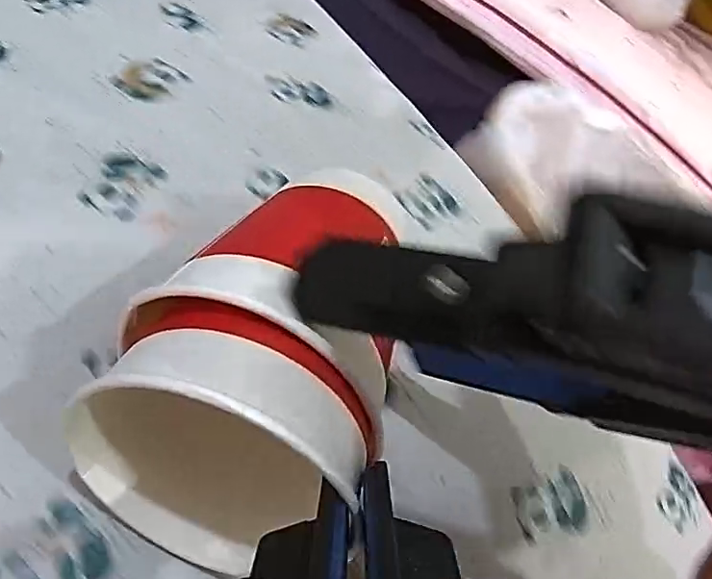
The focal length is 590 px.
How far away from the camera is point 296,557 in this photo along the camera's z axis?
0.091 meters

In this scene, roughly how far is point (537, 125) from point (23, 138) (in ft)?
1.116

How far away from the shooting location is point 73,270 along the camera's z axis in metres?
0.178

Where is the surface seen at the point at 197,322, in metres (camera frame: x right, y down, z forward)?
(-0.034, 0.007, 0.123)

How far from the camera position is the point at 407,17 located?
0.586 m

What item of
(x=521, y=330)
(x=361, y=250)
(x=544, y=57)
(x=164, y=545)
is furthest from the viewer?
(x=544, y=57)

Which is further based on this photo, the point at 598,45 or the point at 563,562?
the point at 598,45

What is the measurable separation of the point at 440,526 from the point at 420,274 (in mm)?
108

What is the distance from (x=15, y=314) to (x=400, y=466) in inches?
5.18

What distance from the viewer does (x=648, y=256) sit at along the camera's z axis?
6.5cm

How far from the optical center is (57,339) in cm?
16.2

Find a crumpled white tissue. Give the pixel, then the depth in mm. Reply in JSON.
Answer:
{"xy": [546, 145], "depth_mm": 427}

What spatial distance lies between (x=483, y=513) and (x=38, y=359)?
0.493 ft

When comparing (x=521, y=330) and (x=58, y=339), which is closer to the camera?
(x=521, y=330)

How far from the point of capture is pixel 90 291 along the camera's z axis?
17.6 centimetres

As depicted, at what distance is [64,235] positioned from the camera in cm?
18.4

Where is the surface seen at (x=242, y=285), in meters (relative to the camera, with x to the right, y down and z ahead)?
(-0.024, -0.001, 0.124)

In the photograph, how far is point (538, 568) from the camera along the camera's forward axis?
0.590 ft
